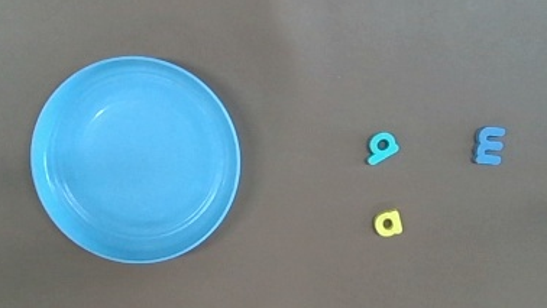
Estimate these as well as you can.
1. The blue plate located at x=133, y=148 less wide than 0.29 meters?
yes
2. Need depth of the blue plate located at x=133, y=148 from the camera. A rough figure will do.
55 centimeters from the camera.
